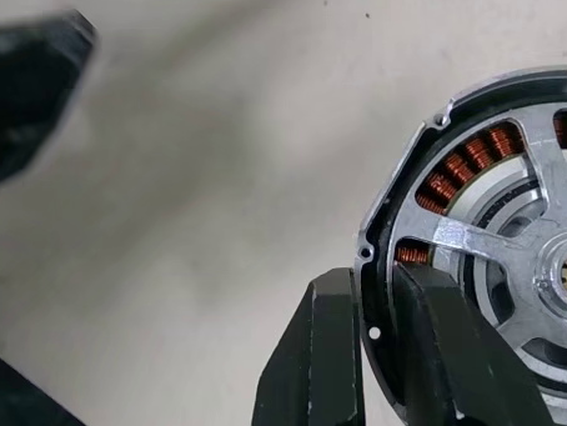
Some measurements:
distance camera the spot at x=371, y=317 10.1 centimeters.
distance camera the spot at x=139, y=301 18.4 centimeters.
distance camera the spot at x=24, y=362 19.3 centimeters.
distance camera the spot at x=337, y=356 6.8 centimeters.
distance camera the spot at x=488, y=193 9.6 centimeters.
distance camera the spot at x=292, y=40 17.5 centimeters.
